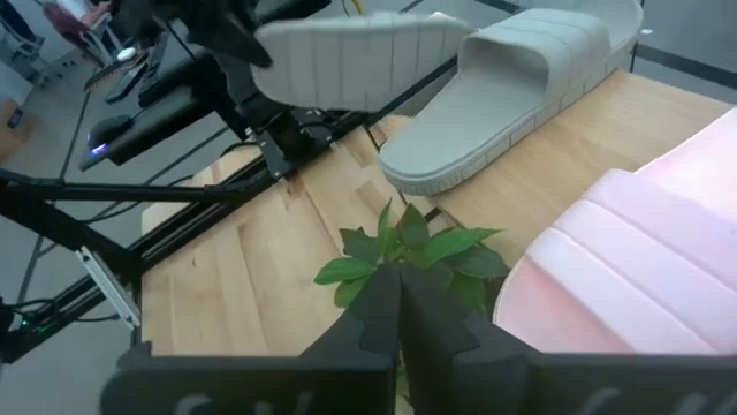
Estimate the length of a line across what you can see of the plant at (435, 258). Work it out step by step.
Actual size ≈ 10.7 cm
Endpoints: (343, 252), (505, 264)
Size in pixels = sqrt((505 - 343)^2 + (264 - 252)^2) = 162 px
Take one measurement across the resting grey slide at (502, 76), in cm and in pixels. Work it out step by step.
Actual size ≈ 9.9 cm
Endpoints: (472, 34), (538, 127)
Size in pixels = sqrt((538 - 472)^2 + (127 - 34)^2) = 114 px
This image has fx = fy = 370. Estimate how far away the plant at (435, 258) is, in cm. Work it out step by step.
Depth = focal length * actual size / size in pixels = 370 * 10.7 / 162 = 24.4 cm
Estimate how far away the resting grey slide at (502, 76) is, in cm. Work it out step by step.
Depth = focal length * actual size / size in pixels = 370 * 9.9 / 114 = 32.1 cm
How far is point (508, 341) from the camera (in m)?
0.062
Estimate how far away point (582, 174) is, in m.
0.275
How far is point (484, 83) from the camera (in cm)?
32.2
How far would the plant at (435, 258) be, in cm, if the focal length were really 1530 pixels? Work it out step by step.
Depth = focal length * actual size / size in pixels = 1530 * 10.7 / 162 = 101.1 cm
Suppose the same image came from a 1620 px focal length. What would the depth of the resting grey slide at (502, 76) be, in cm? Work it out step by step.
Depth = focal length * actual size / size in pixels = 1620 * 9.9 / 114 = 140.7 cm
